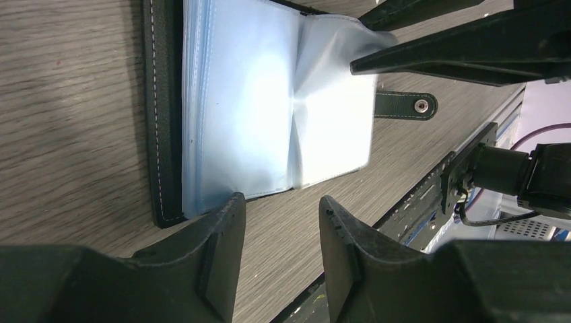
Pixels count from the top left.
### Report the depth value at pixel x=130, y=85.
About 110 millimetres

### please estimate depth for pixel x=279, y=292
About 203 millimetres

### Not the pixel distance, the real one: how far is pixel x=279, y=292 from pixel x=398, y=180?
About 164 millimetres

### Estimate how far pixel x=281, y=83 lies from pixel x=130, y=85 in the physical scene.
About 67 millimetres

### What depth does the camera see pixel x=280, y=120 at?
About 149 millimetres

